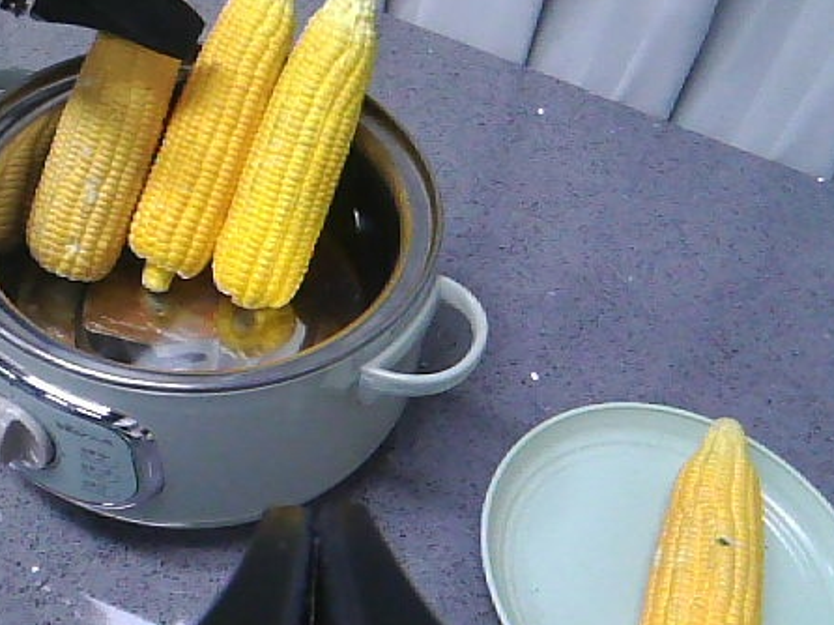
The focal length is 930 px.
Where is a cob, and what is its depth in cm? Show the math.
Location: (184, 203)
Endpoints: (181, 98), (254, 126)
Size in the image = √((254 − 181)² + (126 − 98)²) = 78 px
Actual size ≈ 3.9 cm
Distance from the camera = focal length × actual size / size in the image = 930 × 3.9 / 78 = 46.5 cm
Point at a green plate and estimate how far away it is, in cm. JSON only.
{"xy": [578, 493], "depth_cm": 50.0}
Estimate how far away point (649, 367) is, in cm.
57.4
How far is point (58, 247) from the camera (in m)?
0.47
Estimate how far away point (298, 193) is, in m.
0.46
